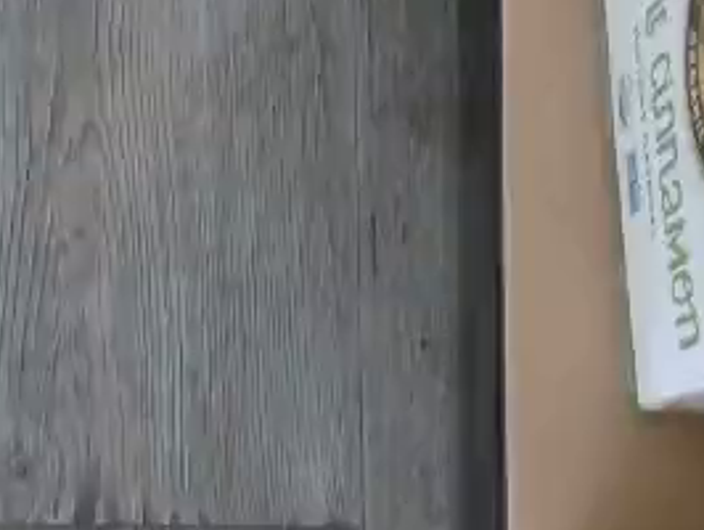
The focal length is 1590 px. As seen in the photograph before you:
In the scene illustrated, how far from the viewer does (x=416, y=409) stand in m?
0.474

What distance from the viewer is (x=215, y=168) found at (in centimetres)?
47.9

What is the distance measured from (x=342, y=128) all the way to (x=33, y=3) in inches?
4.05

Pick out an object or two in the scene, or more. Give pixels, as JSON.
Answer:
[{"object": "bottom shelf", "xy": [596, 507]}]

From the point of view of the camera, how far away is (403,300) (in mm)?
478

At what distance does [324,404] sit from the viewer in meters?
0.471

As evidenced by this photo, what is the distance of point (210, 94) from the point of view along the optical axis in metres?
0.482

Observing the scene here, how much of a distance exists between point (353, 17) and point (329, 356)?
0.105m

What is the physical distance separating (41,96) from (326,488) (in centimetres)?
14.5

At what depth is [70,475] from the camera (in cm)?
46.0

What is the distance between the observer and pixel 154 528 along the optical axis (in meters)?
0.461

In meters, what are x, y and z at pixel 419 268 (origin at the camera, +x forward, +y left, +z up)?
(0.480, -0.020, -0.001)

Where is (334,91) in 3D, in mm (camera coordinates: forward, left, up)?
(487, 5, 53)

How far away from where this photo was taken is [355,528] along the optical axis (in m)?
0.466

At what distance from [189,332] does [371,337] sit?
0.177ft
